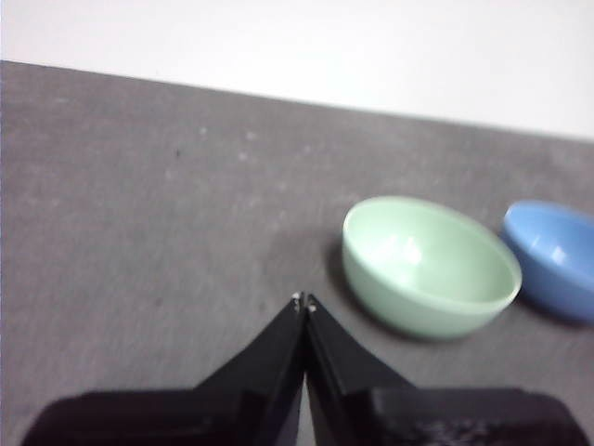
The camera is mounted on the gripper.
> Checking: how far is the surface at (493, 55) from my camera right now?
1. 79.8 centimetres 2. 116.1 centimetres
1. 79.8 centimetres
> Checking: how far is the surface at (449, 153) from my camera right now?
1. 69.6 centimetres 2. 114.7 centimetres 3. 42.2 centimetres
1. 69.6 centimetres
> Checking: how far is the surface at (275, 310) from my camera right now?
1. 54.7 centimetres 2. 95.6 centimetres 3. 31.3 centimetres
3. 31.3 centimetres
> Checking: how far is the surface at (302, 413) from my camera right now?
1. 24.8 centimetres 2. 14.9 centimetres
1. 24.8 centimetres
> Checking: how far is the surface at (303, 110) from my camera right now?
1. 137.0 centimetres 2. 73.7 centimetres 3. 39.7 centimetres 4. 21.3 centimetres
2. 73.7 centimetres
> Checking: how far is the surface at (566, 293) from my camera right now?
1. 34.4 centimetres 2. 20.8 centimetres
1. 34.4 centimetres
